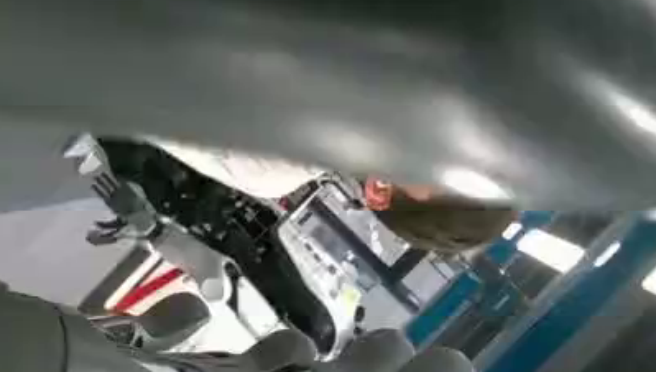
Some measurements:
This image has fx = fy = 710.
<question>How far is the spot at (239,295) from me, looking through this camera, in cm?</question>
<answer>200.3 centimetres.</answer>
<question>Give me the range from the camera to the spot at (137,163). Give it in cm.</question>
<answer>212.4 centimetres.</answer>
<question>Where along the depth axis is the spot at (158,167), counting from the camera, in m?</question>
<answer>2.165 metres.</answer>
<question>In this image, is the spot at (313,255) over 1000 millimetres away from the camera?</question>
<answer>Yes.</answer>
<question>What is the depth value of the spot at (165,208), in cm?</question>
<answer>208.6 centimetres.</answer>
